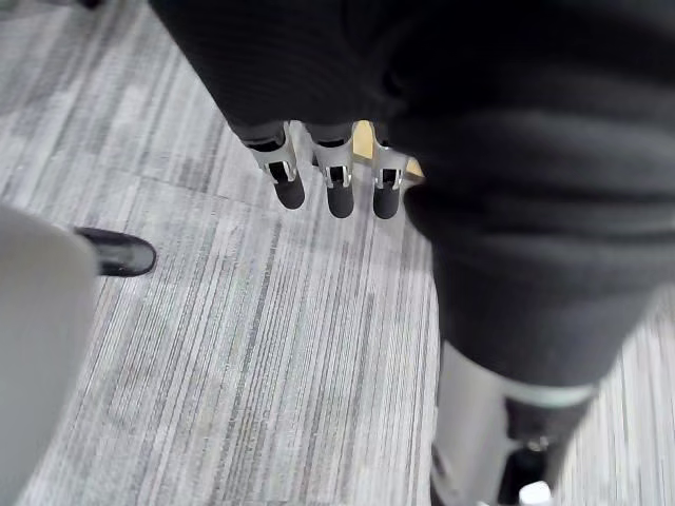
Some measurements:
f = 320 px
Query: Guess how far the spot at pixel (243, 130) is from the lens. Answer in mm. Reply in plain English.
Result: Estimated at 107 millimeters.
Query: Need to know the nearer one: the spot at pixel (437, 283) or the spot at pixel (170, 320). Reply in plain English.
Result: The spot at pixel (437, 283) is in front.
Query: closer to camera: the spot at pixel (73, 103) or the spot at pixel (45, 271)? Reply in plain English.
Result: It's the spot at pixel (45, 271).
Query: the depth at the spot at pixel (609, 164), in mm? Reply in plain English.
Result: Somewhere near 51 millimeters.
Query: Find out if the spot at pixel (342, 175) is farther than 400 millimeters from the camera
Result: no
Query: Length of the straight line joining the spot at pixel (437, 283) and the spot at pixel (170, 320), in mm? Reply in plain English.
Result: roughly 547 millimeters
